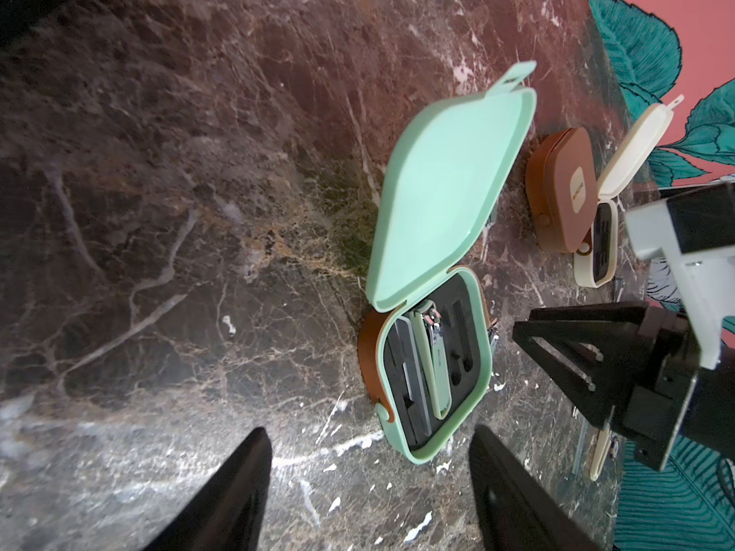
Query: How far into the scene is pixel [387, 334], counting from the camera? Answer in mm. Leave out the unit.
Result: 194
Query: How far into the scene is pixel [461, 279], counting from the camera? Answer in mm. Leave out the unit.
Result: 236
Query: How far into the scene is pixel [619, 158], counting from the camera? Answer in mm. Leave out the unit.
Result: 352
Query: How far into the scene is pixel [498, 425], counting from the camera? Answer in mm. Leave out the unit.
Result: 310
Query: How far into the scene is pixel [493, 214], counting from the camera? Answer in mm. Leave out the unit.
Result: 277
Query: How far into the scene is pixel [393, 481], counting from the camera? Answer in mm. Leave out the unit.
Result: 223
